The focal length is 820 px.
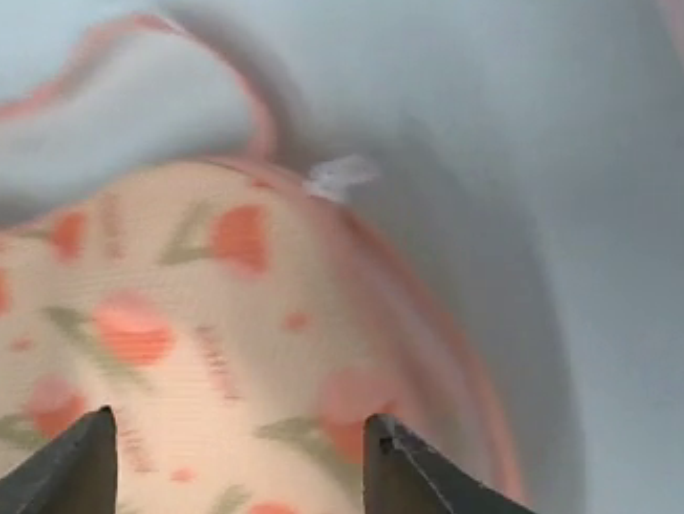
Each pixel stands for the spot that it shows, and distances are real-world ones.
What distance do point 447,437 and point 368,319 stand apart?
33mm

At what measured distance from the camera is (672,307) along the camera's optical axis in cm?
19.1

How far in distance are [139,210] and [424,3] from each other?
9.1 cm

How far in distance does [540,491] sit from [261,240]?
0.318 ft

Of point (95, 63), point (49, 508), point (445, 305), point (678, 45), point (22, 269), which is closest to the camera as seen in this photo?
point (49, 508)

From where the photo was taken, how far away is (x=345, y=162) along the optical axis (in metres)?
0.230

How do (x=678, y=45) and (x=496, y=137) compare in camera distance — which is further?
(x=496, y=137)

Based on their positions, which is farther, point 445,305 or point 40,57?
point 40,57

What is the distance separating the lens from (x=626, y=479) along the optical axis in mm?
202

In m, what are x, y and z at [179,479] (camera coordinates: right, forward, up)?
(-0.045, 0.221, -0.062)

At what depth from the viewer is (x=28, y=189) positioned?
1.005 feet

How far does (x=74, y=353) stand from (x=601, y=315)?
14.2 cm

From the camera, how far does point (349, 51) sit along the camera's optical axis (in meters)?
0.224

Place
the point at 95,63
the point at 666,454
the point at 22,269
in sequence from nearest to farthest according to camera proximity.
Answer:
the point at 666,454
the point at 22,269
the point at 95,63

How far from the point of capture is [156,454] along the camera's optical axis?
22.1 cm

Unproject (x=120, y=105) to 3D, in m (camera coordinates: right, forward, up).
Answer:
(-0.074, 0.273, 0.050)

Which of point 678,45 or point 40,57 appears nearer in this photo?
point 678,45

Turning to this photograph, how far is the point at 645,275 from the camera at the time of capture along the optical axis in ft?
0.634

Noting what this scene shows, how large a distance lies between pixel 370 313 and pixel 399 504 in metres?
0.083

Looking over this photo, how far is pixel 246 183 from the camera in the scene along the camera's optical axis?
209mm

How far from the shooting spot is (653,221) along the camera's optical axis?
7.50 inches

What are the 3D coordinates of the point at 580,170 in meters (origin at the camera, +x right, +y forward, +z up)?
(0.054, 0.197, 0.019)

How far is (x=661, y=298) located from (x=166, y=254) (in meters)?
0.120
